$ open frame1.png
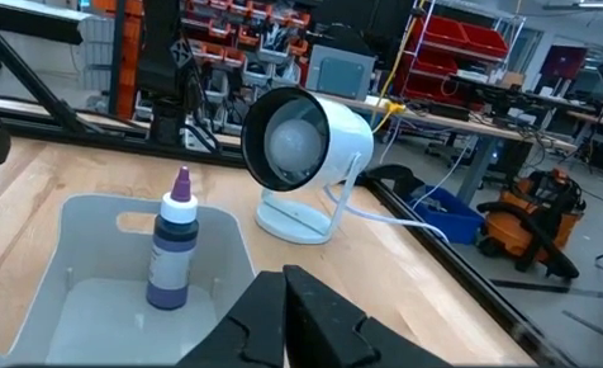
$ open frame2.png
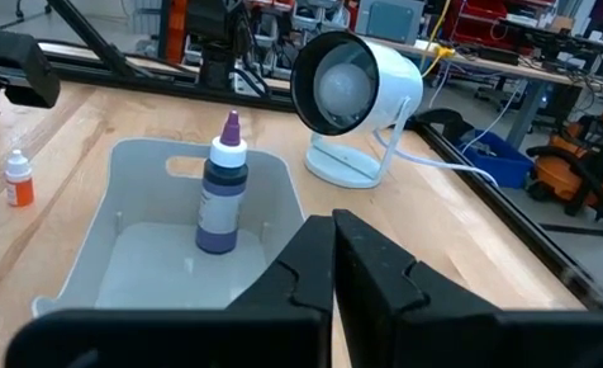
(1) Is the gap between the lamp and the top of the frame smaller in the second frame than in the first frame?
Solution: yes
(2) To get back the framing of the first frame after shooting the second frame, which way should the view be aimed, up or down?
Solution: up
